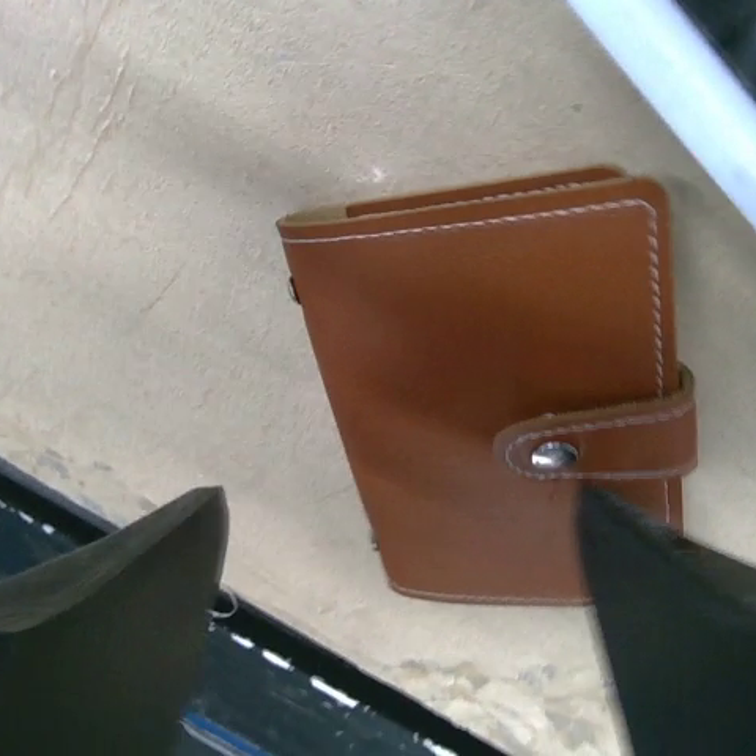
does the tool need to go right to center on the card holder located at [484, 292]
Reply YES or NO. YES.
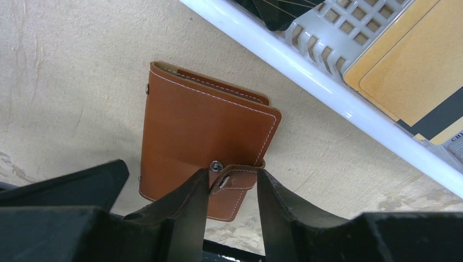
does the tool need to go right to center on the brown leather snap wallet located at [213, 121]
Reply YES or NO. NO.
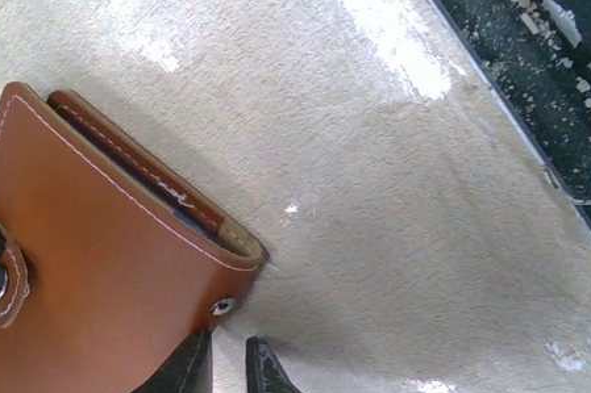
does the tool need to go right to center on the brown leather snap wallet
Reply YES or NO. NO.
